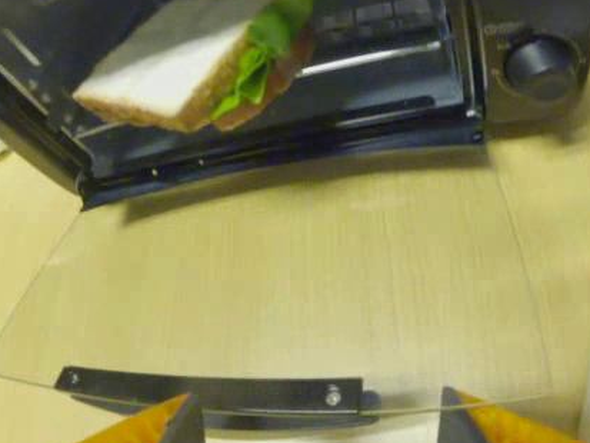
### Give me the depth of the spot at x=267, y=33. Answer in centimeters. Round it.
23 centimeters

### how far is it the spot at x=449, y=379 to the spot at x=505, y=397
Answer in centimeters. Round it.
3 centimeters

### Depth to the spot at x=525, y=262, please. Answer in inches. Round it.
8 inches

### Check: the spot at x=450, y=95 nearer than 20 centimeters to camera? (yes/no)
no

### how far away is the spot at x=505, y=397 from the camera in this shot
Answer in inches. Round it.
7 inches

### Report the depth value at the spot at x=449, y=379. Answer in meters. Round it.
0.20 meters

